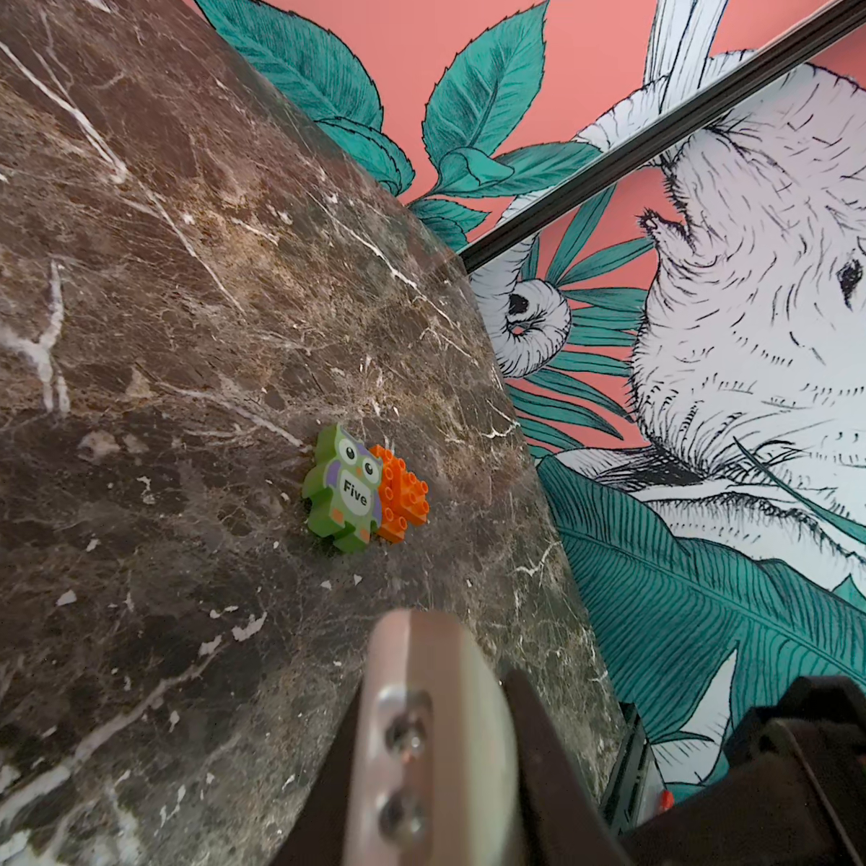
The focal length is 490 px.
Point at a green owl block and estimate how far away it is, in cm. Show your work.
Location: (345, 476)
Opposite edges: (341, 428), (343, 550)
Size in the image = √((343 - 341)² + (550 - 428)²) = 122 px
True size ≈ 7.4 cm
Distance = focal length · true size / size in the image = 490 · 7.4 / 122 = 29.7 cm
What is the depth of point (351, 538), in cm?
30.0
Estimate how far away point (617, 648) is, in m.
0.720
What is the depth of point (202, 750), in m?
0.196
